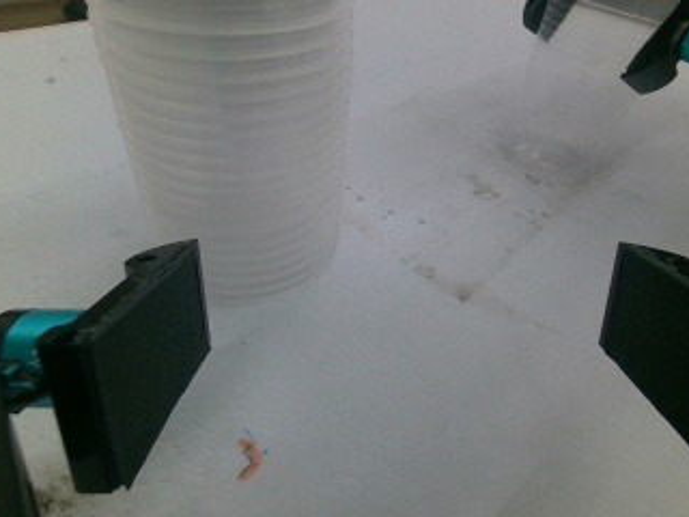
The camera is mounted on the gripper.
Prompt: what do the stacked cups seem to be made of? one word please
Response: plastic

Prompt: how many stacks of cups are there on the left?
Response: there is one stack of cups.

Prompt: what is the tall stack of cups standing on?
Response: it's standing on a white, slightly dirty surface.

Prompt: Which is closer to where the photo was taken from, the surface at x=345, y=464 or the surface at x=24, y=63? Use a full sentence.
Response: In this photo, of the surface at x=345, y=464 and the surface at x=24, y=63, the one closer to the camera is the surface at x=345, y=464.

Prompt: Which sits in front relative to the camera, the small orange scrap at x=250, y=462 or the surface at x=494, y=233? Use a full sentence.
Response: Of the small orange scrap at x=250, y=462 and the surface at x=494, y=233, the camera is closer to the small orange scrap at x=250, y=462.

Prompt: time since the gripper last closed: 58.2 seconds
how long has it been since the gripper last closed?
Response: it has been 58.2 seconds since the gripper last closed.

